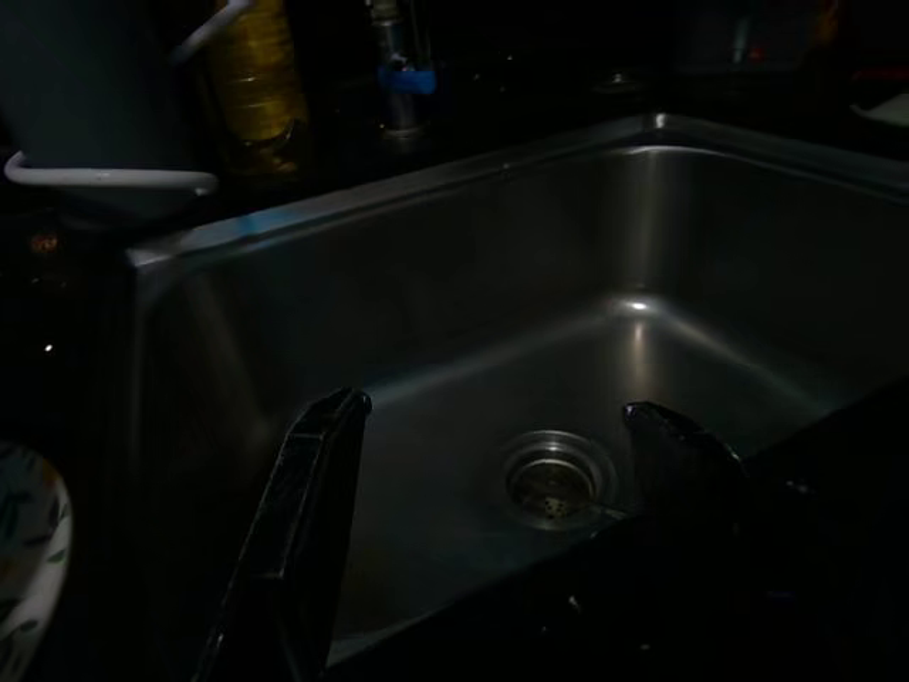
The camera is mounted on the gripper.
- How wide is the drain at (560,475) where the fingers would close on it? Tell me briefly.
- Width-wise, the drain at (560,475) comes in at 9.5 centimeters.
